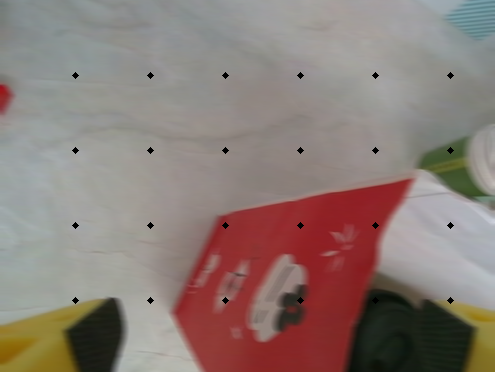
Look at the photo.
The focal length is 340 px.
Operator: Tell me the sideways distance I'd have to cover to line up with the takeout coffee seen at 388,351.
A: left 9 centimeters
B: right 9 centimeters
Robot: B: right 9 centimeters
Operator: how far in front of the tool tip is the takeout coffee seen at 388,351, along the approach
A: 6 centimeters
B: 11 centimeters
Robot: B: 11 centimeters
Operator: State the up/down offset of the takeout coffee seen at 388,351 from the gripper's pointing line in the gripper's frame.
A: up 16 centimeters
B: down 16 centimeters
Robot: B: down 16 centimeters
